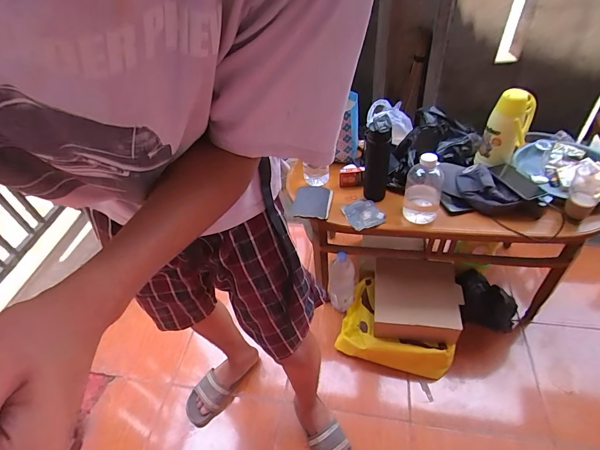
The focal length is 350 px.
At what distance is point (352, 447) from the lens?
3.566 ft

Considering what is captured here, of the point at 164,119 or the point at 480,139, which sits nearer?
the point at 164,119

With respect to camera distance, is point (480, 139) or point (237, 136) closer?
point (237, 136)

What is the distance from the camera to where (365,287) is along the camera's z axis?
4.360ft

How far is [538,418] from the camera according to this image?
114.4cm

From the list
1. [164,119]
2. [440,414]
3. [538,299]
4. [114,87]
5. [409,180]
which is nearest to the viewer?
[114,87]

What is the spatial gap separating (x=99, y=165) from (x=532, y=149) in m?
1.310

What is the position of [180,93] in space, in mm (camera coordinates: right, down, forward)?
(-84, -92, 249)

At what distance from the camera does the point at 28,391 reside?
6.31 inches

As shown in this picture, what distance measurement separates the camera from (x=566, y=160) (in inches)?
46.25

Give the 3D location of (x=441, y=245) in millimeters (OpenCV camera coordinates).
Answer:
(432, 62, 1076)

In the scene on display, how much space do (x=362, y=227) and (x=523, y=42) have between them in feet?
5.187

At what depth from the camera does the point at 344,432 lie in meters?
1.091

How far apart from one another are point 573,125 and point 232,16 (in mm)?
2726

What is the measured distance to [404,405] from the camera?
1.161 metres

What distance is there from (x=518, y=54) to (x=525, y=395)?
5.486 ft

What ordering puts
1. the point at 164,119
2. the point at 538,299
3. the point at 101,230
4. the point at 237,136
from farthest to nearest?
the point at 538,299 > the point at 101,230 > the point at 237,136 > the point at 164,119

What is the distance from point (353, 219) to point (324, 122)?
2.401 feet

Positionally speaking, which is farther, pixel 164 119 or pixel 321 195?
pixel 321 195

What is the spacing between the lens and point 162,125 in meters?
0.264

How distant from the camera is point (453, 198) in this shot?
1.096 m

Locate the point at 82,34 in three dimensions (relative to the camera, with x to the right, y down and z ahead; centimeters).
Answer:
(-11.5, -10.0, 18.7)

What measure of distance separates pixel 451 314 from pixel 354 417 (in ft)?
1.507
